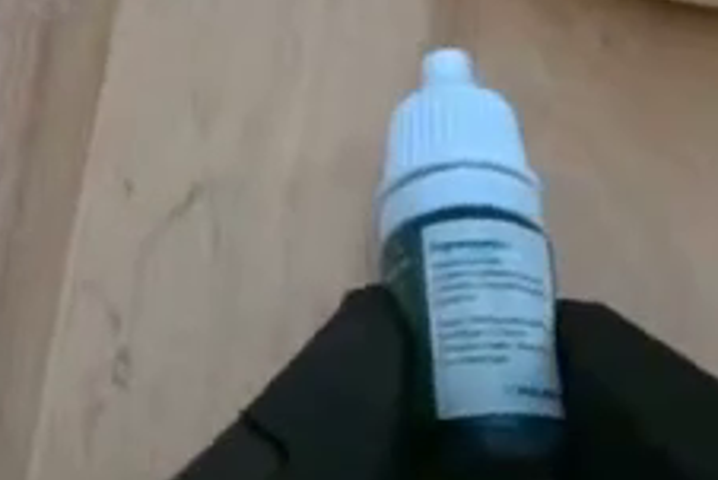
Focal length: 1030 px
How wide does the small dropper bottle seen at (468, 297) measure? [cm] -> 1.7 cm.
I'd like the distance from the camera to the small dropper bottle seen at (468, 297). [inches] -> 3.9 in.
